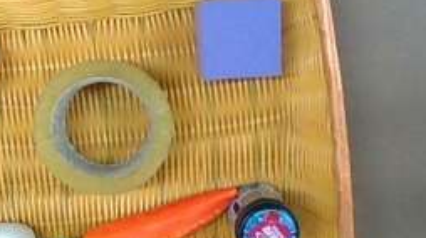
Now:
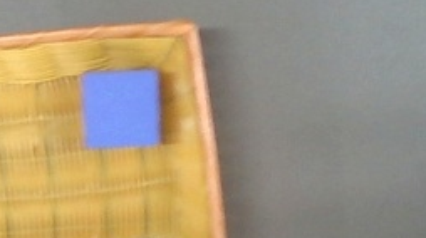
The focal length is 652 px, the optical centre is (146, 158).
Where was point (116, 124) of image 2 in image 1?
[237, 54]
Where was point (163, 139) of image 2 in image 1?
[283, 71]
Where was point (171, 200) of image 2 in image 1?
[285, 137]
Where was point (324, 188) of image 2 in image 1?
out of view
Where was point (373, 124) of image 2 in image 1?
out of view
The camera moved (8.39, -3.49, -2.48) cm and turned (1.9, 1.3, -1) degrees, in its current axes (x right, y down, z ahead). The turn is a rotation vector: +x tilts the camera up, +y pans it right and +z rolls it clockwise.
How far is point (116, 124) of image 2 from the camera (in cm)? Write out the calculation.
Match in image 1: (237, 54)
Lens distortion: small
Corrected for the turn = (237, 54) rotated by (-1.9, -1.3, 1) degrees = (223, 78)
Shift in x = 223 − 116 = 107 px
Pixels from centre = 223 − 146 = 77 px
Depth = (focal length × move right − pixels from centre × move ahead) ÷ shift = (652 × 8.39 − 77 × (-2.48)) ÷ 107 = (5470.28 − (-190.96)) ÷ 107 = 5661.24 ÷ 107 = 52.9 cm
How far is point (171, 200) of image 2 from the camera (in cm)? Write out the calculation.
Match in image 1: (285, 137)
Lens distortion: small
Corrected for the turn = (285, 137) rotated by (-1.9, -1.3, 1) degrees = (270, 161)
Shift in x = 270 − 171 = 99 px
Pixels from centre = 270 − 146 = 124 px
Depth = (focal length × move right − pixels from centre × move ahead) ÷ shift = (652 × 8.39 − 124 × (-2.48)) ÷ 99 = (5470.28 − (-307.52)) ÷ 99 = 5777.8 ÷ 99 = 58.4 cm
